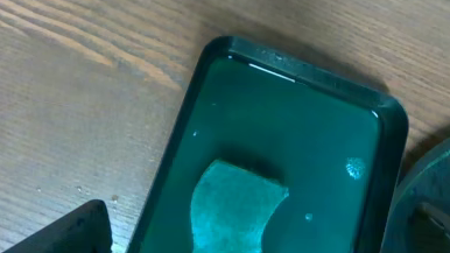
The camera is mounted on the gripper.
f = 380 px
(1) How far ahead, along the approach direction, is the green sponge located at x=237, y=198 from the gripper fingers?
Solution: ~156 mm.
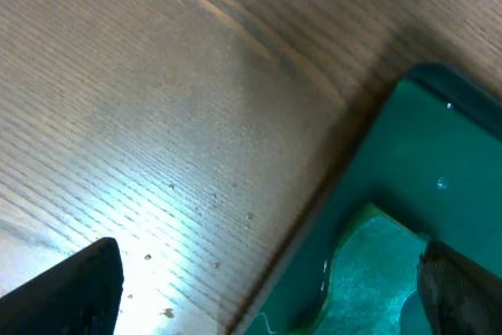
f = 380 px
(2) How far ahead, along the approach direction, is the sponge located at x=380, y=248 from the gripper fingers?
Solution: ~118 mm.
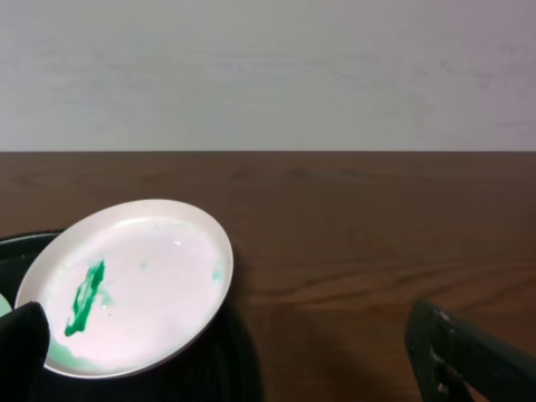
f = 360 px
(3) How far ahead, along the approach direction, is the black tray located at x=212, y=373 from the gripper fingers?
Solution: ~114 mm.
